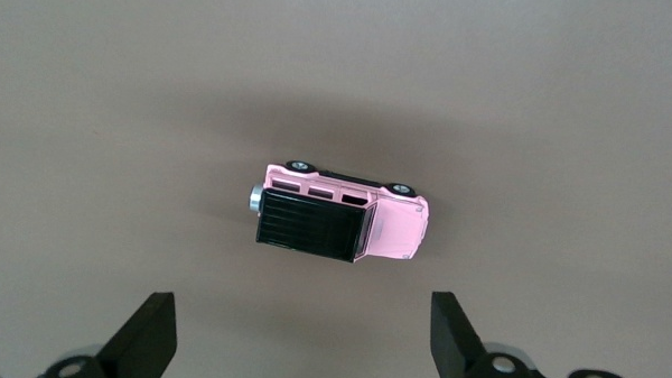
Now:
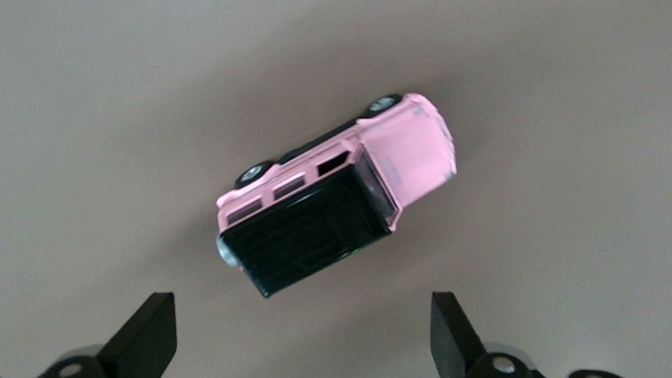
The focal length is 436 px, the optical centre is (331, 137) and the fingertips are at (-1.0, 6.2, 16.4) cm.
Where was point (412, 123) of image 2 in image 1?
[409, 214]
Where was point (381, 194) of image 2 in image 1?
[363, 237]
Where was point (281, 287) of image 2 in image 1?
[269, 243]
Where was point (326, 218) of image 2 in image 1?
[328, 226]
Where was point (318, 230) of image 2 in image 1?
[318, 229]
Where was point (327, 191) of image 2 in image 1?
[341, 213]
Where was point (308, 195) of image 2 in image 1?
[329, 206]
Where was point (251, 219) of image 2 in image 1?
[287, 193]
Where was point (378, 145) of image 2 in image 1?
[383, 209]
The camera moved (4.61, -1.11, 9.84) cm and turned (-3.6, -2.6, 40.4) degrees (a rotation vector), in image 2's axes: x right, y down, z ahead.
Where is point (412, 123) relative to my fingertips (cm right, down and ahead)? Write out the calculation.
In image 1: (409, 214)
Lens distortion: small
Without the rotation = (409, 214) rotated by (3.6, 2.6, -40.4) degrees = (450, 113)
Parallax in x = 450 − 412 = 38 px
Pixels from centre = 450 − 331 = 119 px
Depth = (focal length × move right − pixels from centre × move ahead) ÷ parallax = (436 × 4.61 − 119 × 9.84) ÷ 38 = (2009.96 − 1170.96) ÷ 38 = 839 ÷ 38 = 22.1 cm
Right of the camera = (x − centre x) × depth ÷ focal length = (412 − 331) × 22.1 ÷ 436 = 4.1 cm
Down from the camera = (y − centre y) × depth ÷ focal length = (123 − 137) × 22.1 ÷ 436 = -0.7 cm
From the fingertips = (right, down, depth) − fingertips = (4.1, -0.7, 22.1) − (-1.0, 6.2, 16.4) = (5.1, -6.9, 5.7) cm
If I closed now, would that point be between the fingertips? no
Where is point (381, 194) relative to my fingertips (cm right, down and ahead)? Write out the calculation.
In image 1: (363, 237)
Lens distortion: small
Without the rotation = (363, 237) rotated by (3.6, 2.6, -40.4) degrees = (429, 160)
Parallax in x = 429 − 381 = 48 px
Pixels from centre = 429 − 331 = 98 px
Depth = (focal length × move right − pixels from centre × move ahead) ÷ parallax = (436 × 4.61 − 98 × 9.84) ÷ 48 = (2009.96 − 964.32) ÷ 48 = 1045.64 ÷ 48 = 21.8 cm
Right of the camera = (x − centre x) × depth ÷ focal length = (381 − 331) × 21.8 ÷ 436 = 2.5 cm
Down from the camera = (y − centre y) × depth ÷ focal length = (194 − 137) × 21.8 ÷ 436 = 2.9 cm
From the fingertips = (right, down, depth) − fingertips = (2.5, 2.9, 21.8) − (-1.0, 6.2, 16.4) = (3.5, -3.3, 5.4) cm
If I closed now, would that point be between the fingertips? no
